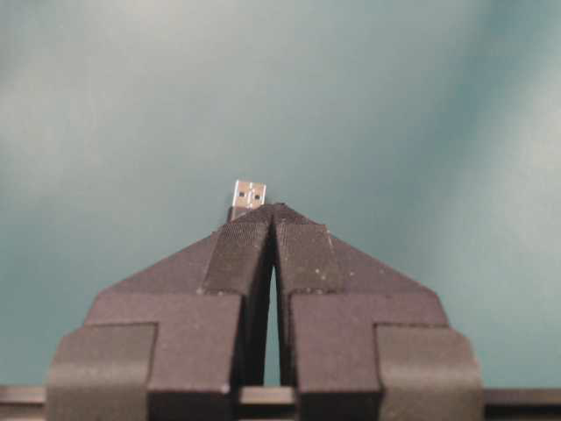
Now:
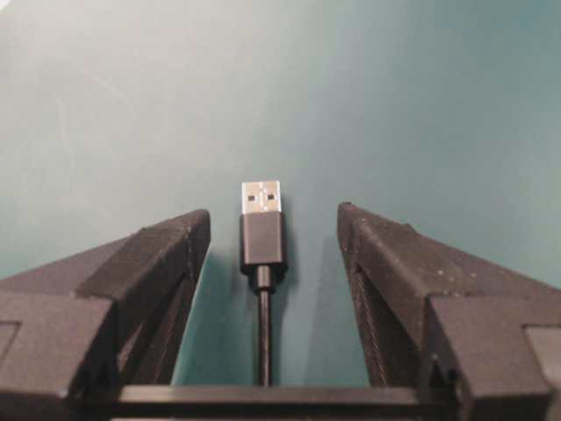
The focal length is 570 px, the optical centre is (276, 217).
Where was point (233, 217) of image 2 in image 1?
moved
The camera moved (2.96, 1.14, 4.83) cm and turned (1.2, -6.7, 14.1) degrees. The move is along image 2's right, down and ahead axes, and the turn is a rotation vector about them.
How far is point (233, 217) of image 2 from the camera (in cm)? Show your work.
Match in image 1: it moved, so can't triangulate
Depth ≈ 17.2 cm
